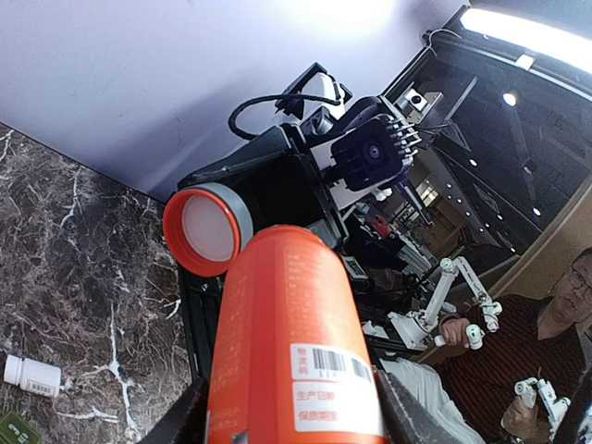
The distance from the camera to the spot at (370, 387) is 75 millimetres.
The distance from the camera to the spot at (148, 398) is 317 millimetres.
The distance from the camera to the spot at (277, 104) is 544 millimetres.
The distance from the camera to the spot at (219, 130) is 696 millimetres.
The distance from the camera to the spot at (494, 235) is 4339 millimetres.
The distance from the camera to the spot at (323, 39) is 628 millimetres.
